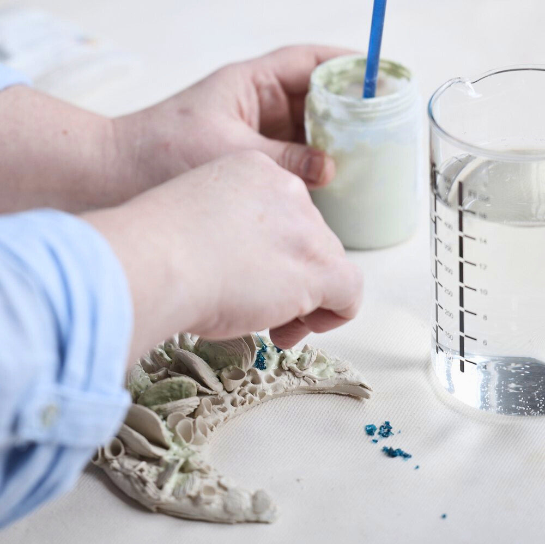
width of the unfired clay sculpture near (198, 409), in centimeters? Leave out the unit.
9.4
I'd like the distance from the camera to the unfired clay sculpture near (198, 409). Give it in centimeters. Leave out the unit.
48.5
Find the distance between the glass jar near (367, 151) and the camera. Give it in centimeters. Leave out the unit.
57.5
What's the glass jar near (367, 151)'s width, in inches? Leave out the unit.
2.1
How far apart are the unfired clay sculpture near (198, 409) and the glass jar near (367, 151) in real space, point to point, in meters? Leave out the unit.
0.163
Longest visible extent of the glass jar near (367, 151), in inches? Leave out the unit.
3.7
